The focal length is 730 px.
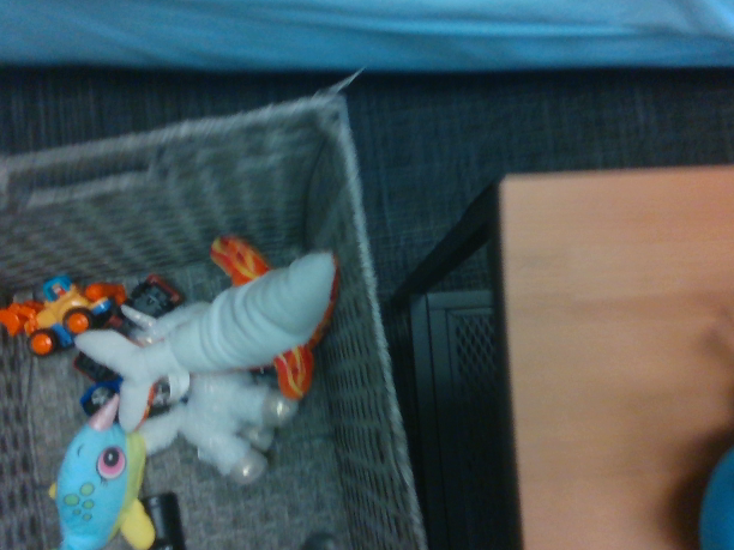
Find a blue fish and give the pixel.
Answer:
(92, 490)

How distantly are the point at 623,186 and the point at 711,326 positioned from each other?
9.3 cm

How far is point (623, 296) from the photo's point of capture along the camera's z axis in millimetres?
413

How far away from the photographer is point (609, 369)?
0.406m

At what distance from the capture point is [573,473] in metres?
0.397

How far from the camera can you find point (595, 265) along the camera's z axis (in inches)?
16.31

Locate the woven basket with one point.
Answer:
[344, 215]

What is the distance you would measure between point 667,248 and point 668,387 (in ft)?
0.258

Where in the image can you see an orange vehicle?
(49, 324)

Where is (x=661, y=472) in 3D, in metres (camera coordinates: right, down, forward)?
(0.160, 0.108, 0.400)

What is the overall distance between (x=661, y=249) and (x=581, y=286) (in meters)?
0.053

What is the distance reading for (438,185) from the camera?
3.842ft

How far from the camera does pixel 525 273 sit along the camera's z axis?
1.347ft

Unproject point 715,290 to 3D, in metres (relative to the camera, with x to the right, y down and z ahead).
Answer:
(0.198, 0.009, 0.418)

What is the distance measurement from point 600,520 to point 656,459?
0.150 feet

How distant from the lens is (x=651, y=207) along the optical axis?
0.423 m

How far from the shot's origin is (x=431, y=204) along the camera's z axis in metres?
1.166
